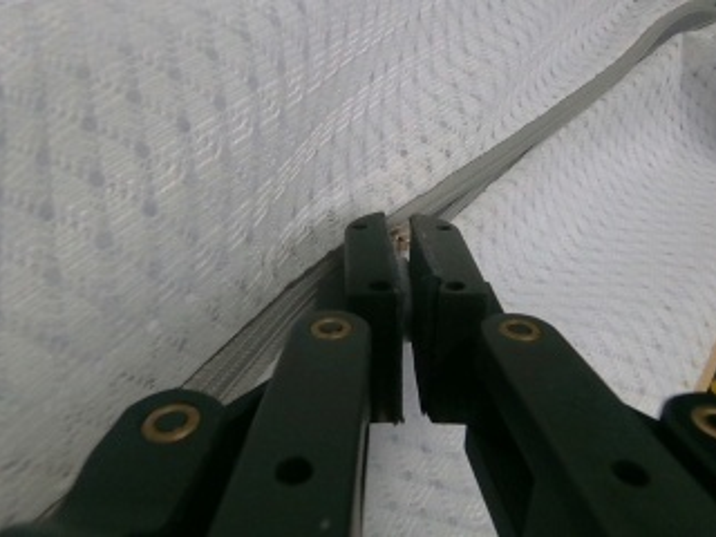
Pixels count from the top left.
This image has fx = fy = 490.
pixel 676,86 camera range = 171 mm.
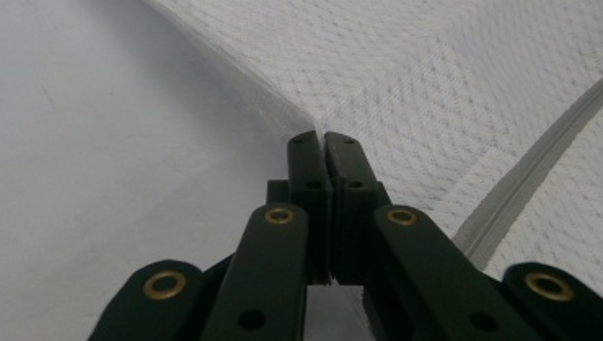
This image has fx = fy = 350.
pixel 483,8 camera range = 191 mm.
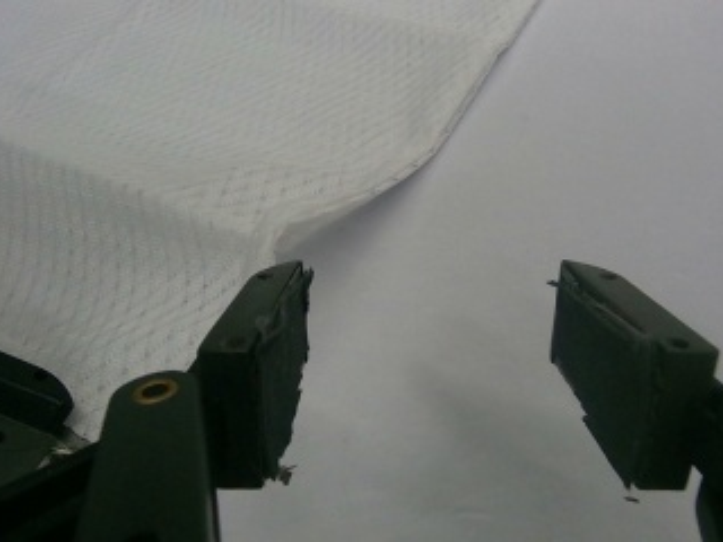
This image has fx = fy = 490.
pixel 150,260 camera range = 168 mm.
